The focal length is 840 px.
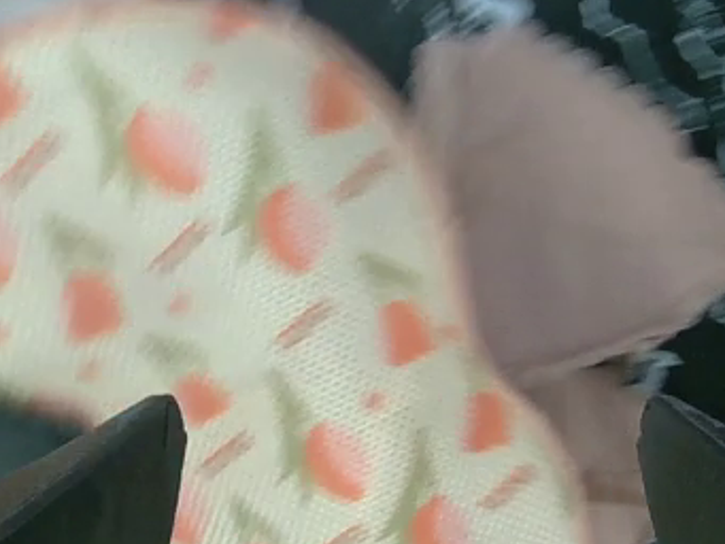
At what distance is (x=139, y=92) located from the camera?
0.770ft

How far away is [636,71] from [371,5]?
130 millimetres

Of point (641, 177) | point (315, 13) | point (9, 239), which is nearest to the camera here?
point (9, 239)

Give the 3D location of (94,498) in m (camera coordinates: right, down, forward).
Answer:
(-0.035, 0.030, 0.110)

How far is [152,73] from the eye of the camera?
0.764 ft

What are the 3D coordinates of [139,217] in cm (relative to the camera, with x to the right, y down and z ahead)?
(-6.4, -1.6, 24.7)

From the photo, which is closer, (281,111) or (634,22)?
(281,111)

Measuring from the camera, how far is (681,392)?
1.111 feet

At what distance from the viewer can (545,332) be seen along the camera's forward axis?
33.0 cm

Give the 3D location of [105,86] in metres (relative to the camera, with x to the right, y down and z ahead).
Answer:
(-0.070, -0.051, 0.235)

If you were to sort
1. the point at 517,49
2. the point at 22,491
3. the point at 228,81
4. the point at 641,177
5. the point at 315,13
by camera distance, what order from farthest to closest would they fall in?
the point at 315,13
the point at 517,49
the point at 641,177
the point at 228,81
the point at 22,491

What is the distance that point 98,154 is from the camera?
0.242m

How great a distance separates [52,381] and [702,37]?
28.3 centimetres

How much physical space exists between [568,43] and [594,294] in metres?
0.114

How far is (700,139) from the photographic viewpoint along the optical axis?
33.9 cm

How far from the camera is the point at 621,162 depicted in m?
0.338

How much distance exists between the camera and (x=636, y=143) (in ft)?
1.112

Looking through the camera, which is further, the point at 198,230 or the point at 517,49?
the point at 517,49

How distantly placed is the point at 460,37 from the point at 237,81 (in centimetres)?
17.8

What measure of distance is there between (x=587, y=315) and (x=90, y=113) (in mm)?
199

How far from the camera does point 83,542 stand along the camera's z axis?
106 millimetres

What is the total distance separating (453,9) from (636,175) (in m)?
0.117

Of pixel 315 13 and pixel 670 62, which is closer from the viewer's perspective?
pixel 670 62
